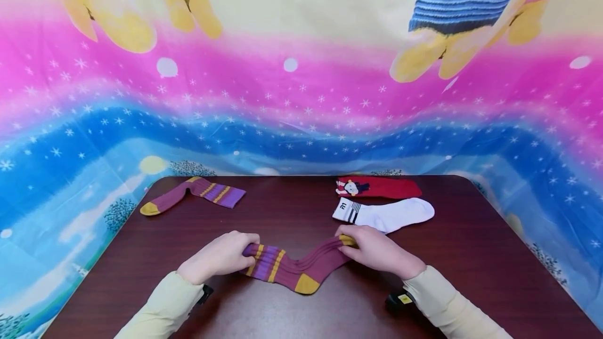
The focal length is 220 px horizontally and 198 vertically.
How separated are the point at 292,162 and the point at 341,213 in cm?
20.4

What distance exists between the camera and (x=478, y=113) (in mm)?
550

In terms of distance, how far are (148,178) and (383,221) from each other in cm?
68.0

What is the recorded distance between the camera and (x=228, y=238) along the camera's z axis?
419mm

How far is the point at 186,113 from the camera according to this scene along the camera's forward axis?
19.94 inches

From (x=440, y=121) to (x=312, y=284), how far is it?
1.786 feet

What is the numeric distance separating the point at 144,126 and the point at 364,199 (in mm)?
624

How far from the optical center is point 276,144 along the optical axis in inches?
22.48

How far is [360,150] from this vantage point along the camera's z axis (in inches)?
22.81

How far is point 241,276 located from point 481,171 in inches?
30.61

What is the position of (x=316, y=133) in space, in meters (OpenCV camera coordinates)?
(0.045, -0.096, 0.530)

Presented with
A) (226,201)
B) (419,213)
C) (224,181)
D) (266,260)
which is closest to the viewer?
(266,260)

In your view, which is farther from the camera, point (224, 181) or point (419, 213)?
point (224, 181)

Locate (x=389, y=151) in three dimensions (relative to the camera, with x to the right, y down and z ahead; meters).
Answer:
(0.259, -0.058, 0.625)

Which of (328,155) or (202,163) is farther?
(202,163)

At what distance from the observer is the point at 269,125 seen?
52.5 cm

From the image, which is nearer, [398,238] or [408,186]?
[398,238]

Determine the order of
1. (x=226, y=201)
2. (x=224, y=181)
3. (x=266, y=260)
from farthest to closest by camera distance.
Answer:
(x=224, y=181)
(x=226, y=201)
(x=266, y=260)

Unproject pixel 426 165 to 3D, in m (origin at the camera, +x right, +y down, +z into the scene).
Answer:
(0.404, -0.015, 0.698)

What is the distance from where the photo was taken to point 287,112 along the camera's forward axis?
490mm

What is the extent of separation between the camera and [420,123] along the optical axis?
0.574 metres

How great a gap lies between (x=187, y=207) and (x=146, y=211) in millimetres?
99

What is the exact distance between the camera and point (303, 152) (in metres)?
0.585
